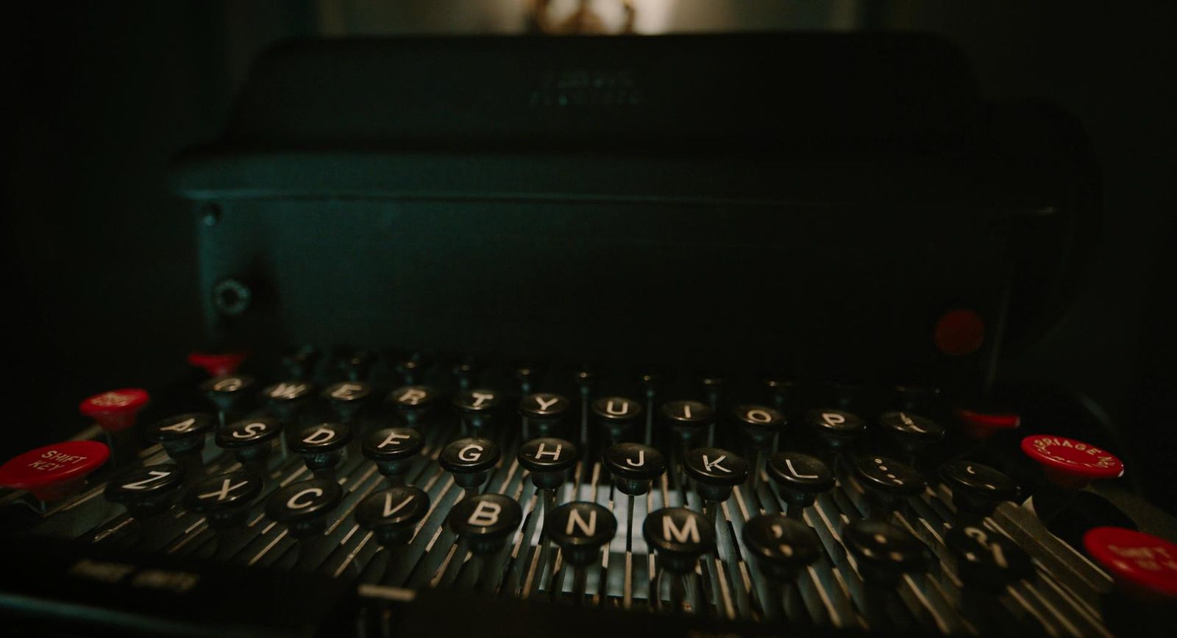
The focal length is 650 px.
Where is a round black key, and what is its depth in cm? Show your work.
Pixel: (780, 544)
Edges: (744, 530), (817, 558)
Size in pixels = sqrt((817 - 744)^2 + (558 - 530)^2) = 78 px
Real size: about 1.3 cm
Distance = focal length * real size / size in pixels = 650 * 1.3 / 78 = 10.8 cm
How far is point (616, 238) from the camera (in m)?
0.168
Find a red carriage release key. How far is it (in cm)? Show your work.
Pixel: (1071, 461)
Edges: (1022, 447), (1123, 473)
Size in pixels = sqrt((1123 - 1022)^2 + (473 - 447)^2) = 104 px
Real size: about 2.1 cm
Distance = focal length * real size / size in pixels = 650 * 2.1 / 104 = 13.1 cm
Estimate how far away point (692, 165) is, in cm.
15.6
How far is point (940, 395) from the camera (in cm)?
15.9
